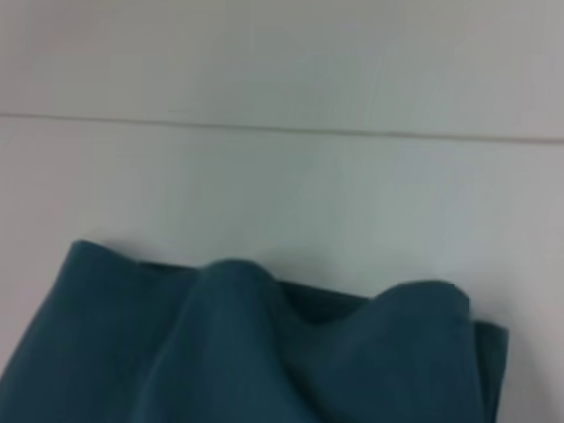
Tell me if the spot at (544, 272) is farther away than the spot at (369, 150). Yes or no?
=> No.
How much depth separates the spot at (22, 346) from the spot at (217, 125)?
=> 5.6 centimeters.
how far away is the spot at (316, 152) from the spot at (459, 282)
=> 11.7 centimeters.
